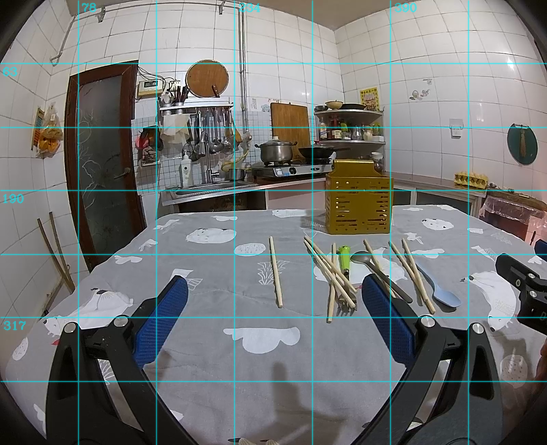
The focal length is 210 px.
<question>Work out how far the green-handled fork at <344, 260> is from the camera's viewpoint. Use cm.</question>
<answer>around 33.1 centimetres</answer>
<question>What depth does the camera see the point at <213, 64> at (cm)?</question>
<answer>around 138.8 centimetres</answer>
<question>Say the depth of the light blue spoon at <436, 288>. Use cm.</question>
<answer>around 22.4 centimetres</answer>
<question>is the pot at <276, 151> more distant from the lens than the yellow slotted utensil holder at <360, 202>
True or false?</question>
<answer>true</answer>
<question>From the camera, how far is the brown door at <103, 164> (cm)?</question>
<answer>around 120.9 centimetres</answer>
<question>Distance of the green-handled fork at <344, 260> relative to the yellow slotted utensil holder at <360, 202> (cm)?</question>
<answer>around 16.5 centimetres</answer>
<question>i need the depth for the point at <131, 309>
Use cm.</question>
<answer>around 22.0 centimetres</answer>
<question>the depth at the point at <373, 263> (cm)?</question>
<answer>around 32.5 centimetres</answer>
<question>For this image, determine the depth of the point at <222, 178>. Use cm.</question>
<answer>around 165.1 centimetres</answer>
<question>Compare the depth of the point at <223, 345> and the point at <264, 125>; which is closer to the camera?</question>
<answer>the point at <223, 345></answer>
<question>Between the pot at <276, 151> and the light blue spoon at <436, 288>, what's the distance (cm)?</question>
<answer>around 140.9 centimetres</answer>
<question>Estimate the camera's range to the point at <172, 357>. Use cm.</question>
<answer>around 16.0 centimetres</answer>
